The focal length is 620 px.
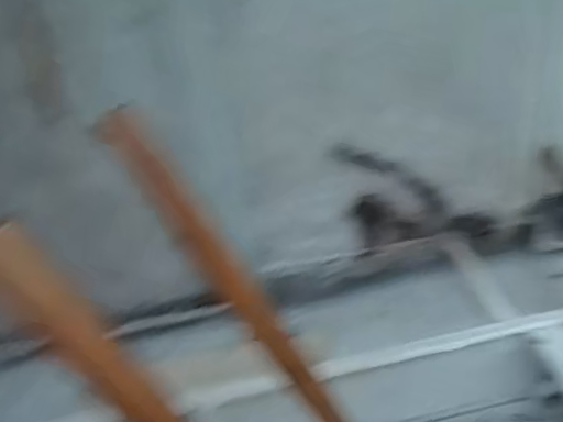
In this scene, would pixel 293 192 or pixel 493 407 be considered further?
pixel 293 192

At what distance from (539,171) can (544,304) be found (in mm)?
539

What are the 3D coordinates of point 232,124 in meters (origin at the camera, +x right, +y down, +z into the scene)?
(-0.139, -0.268, 2.029)

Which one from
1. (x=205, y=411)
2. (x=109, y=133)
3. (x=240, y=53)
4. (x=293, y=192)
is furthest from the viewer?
(x=293, y=192)

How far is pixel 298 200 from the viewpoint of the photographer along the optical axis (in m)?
2.173

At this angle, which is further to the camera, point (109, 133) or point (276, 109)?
point (276, 109)

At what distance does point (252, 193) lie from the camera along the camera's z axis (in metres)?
2.128

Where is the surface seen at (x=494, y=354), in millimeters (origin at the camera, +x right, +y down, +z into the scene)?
(663, 449, 1841)

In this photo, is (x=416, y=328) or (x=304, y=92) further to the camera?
(x=416, y=328)

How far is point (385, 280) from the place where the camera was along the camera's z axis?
2.312 m

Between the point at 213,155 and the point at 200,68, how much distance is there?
0.271m

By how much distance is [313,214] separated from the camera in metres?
2.202

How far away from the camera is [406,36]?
199.6 cm

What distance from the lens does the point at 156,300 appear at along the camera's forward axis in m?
2.313

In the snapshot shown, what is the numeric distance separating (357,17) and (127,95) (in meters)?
0.734

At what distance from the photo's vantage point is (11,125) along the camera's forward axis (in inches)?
69.02

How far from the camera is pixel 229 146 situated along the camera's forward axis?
6.721 ft

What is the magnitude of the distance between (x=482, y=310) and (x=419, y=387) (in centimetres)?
51.7

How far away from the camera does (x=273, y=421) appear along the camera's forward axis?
179.7 centimetres

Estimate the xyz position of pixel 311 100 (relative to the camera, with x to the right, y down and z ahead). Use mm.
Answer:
(108, -357, 2056)

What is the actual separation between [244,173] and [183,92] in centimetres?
32.1

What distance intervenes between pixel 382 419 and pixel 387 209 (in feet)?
2.426

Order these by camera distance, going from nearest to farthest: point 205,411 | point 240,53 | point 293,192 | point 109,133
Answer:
point 109,133
point 205,411
point 240,53
point 293,192
